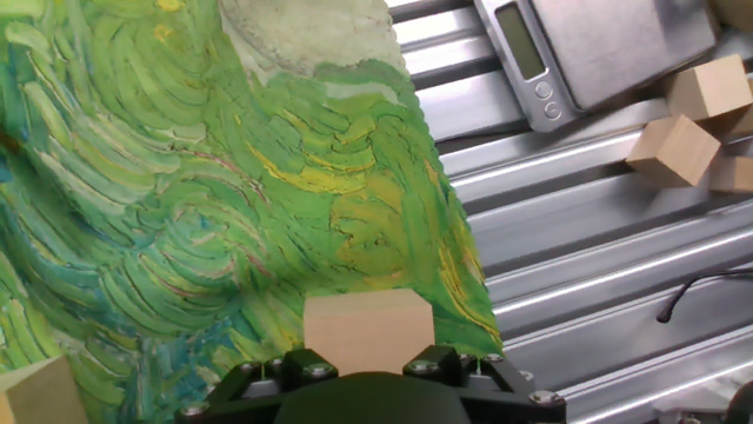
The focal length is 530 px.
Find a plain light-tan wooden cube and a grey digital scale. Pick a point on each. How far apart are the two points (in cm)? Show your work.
Plain light-tan wooden cube: pixel (675, 148), depth ~ 29.8 cm
Grey digital scale: pixel (584, 48), depth ~ 29.8 cm
Offset in the image plane ~ 7.6 cm
Depth offset = 29.8 - 29.8 = 0.0 cm
Straight-line distance = sqrt(offset in the image plane**2 + depth offset**2) = sqrt(7.6**2 + 0.0**2) = 7.6 cm
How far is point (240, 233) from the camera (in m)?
0.282
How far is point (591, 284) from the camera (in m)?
0.322
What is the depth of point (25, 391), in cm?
23.1
